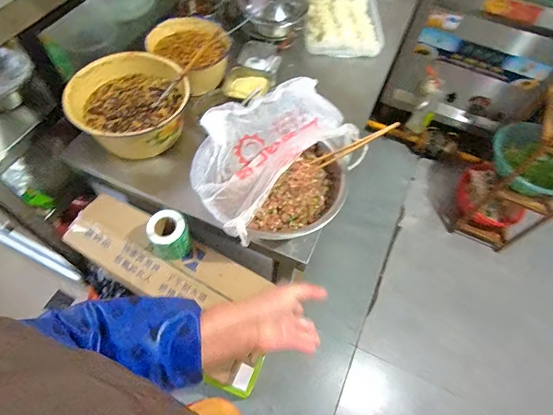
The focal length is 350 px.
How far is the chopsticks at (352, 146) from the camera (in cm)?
65.9
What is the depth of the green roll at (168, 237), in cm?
68.4
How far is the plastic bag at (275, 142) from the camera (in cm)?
66.2
